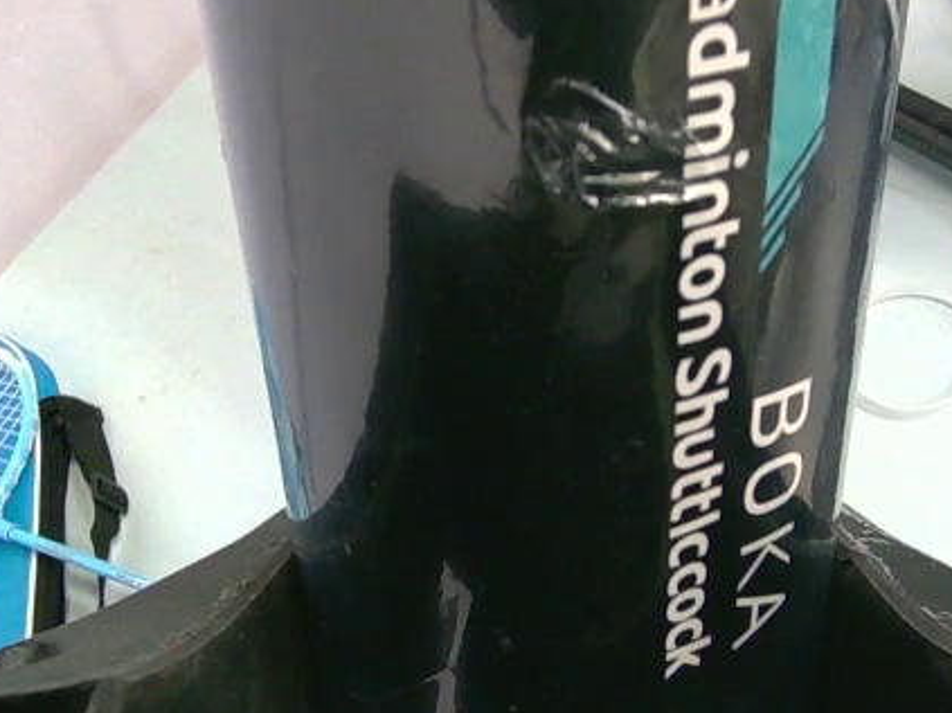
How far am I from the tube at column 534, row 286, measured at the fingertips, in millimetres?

84 mm

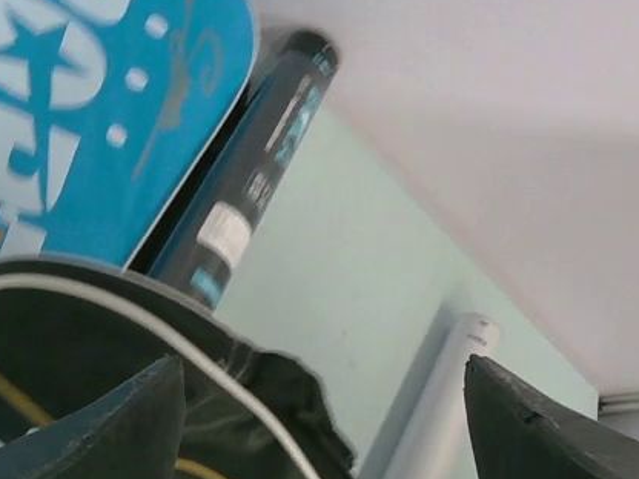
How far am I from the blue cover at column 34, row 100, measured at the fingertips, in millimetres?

414 mm

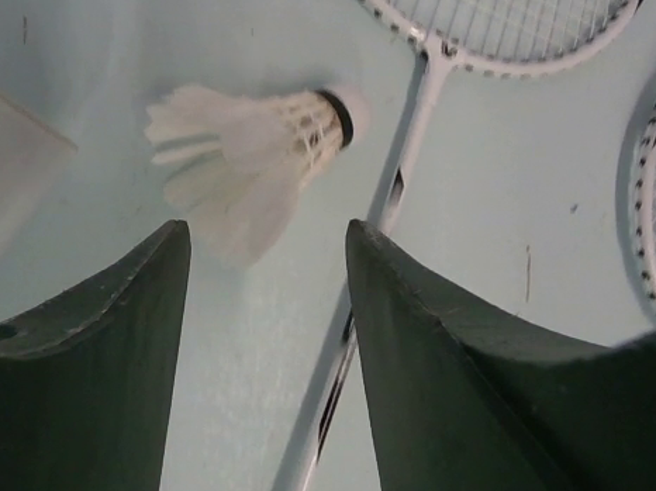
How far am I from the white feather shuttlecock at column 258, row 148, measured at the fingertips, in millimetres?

50 mm

